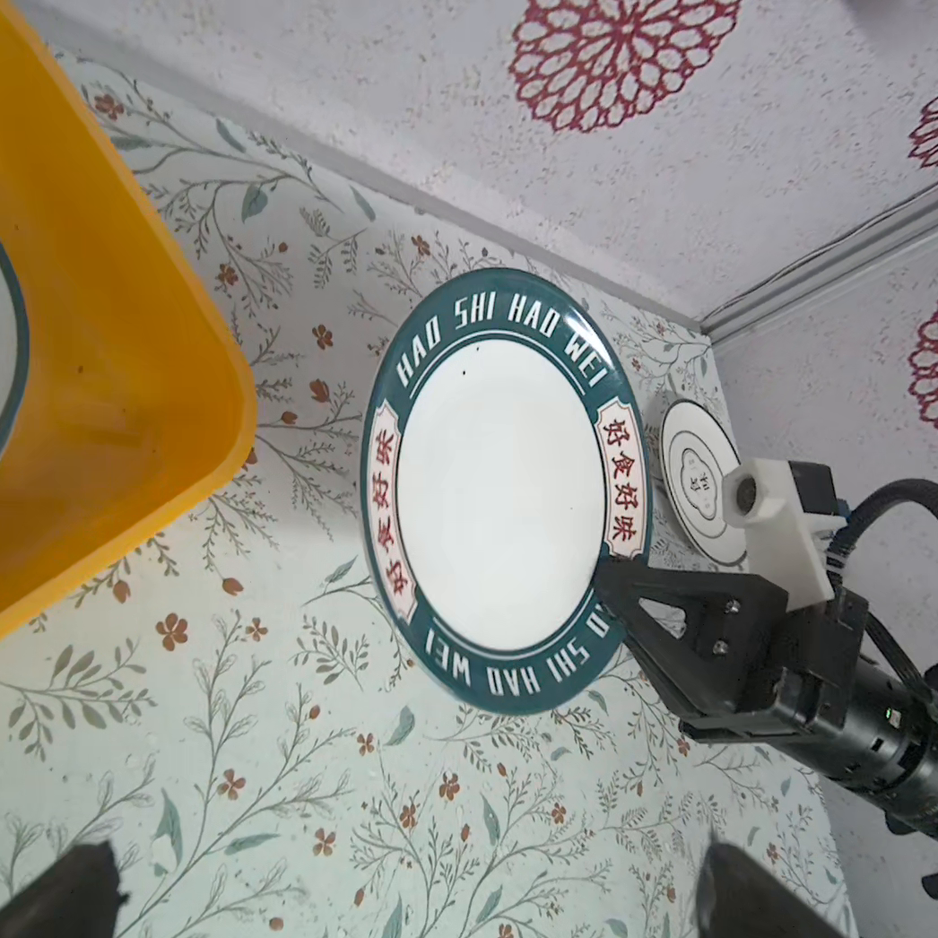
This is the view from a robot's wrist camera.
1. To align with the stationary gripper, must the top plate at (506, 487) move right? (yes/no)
No
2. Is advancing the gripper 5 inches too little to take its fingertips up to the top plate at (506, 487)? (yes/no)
Yes
